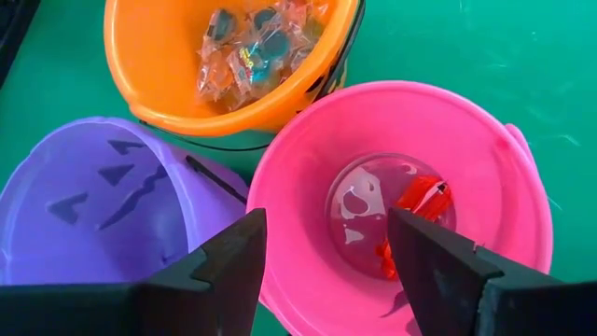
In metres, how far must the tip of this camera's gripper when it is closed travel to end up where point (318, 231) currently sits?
0.146

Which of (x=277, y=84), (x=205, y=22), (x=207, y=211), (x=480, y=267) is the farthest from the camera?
(x=205, y=22)

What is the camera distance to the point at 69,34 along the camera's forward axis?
1.345 ft

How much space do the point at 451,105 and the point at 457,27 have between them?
158mm

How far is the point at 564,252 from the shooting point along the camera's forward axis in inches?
8.77

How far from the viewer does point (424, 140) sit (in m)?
0.202

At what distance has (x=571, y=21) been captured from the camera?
0.780ft

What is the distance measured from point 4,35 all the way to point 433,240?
610mm

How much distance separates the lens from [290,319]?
162mm

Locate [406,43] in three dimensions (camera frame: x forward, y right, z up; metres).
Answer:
(0.274, 0.093, 0.114)

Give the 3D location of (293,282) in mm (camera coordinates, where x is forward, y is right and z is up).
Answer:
(184, -6, -69)

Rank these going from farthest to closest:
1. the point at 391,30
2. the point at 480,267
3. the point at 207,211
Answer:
the point at 391,30 → the point at 207,211 → the point at 480,267

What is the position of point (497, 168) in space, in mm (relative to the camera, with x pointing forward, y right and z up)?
(154, 99, 1)

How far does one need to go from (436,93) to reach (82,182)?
267 mm

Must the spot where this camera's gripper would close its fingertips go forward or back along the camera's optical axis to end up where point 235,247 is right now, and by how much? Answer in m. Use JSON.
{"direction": "back", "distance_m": 0.035}

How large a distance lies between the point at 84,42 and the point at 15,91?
0.450 feet

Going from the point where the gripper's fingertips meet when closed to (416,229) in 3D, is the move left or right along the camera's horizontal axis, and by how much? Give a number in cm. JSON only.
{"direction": "right", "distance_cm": 2.1}

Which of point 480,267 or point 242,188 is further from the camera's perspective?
point 242,188

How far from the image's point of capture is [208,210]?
0.568ft

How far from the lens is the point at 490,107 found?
24.8 cm

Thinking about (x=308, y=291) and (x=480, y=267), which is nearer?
(x=480, y=267)

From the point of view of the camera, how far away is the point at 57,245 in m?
0.240

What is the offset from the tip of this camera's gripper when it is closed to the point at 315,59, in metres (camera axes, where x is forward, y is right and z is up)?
(0.041, -0.005, 0.073)

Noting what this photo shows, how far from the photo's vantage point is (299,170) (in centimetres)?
20.3

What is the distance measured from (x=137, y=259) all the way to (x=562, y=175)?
0.377m

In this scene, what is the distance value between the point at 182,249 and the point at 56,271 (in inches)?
4.01
